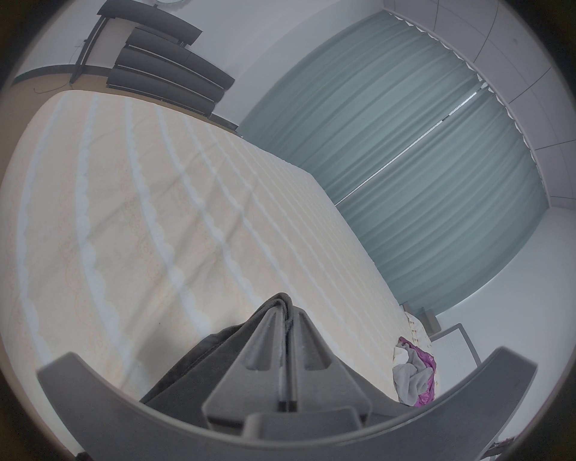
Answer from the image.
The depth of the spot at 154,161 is 0.186 meters.
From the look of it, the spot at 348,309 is 0.375 meters from the camera.
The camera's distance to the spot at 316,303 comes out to 0.292 meters.
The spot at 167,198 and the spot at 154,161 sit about 0.079 meters from each other.
